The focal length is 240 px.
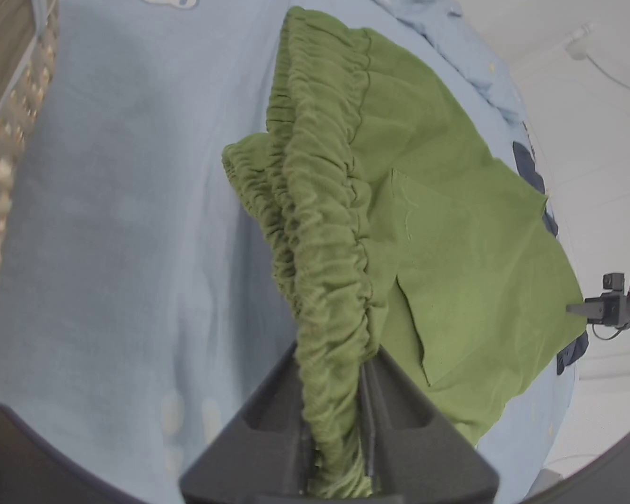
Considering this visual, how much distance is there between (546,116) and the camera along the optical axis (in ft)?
2.17

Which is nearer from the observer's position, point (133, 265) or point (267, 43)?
point (133, 265)

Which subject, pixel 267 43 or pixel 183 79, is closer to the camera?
pixel 183 79

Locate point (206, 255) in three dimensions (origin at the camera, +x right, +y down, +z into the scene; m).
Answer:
(-0.044, 0.002, 0.097)

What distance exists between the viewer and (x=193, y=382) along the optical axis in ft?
0.28

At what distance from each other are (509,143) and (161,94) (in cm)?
72.7

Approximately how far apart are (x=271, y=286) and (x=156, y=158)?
0.251 ft

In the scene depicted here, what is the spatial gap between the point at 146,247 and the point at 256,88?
10.8 centimetres

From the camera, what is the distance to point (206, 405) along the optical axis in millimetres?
86

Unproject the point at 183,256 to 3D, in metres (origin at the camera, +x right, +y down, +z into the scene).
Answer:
(-0.052, 0.003, 0.092)

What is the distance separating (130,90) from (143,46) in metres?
0.04

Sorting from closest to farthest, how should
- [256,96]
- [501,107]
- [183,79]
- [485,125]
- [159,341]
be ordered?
[159,341] → [183,79] → [256,96] → [485,125] → [501,107]

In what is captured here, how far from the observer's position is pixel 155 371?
79 mm

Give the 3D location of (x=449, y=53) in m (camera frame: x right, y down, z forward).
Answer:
(0.279, -0.405, 0.356)

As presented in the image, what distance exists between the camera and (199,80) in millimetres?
107

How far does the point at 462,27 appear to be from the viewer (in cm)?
35.8

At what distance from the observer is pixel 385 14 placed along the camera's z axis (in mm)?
268

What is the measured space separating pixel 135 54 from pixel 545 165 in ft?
4.00

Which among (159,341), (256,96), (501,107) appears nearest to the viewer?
(159,341)

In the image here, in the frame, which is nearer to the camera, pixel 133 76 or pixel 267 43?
pixel 133 76

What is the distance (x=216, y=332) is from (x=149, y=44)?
15.7 centimetres

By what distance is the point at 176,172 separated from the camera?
96mm

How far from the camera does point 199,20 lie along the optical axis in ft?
0.36
